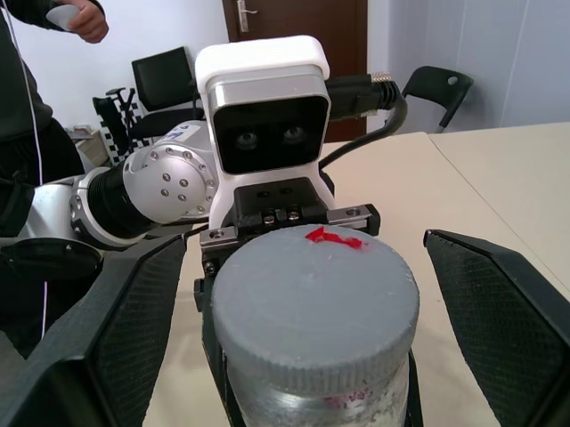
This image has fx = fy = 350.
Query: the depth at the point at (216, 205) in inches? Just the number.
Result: 6.8
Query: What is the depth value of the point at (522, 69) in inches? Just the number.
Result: 34.3
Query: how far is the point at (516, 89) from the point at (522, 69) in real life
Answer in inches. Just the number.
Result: 1.9
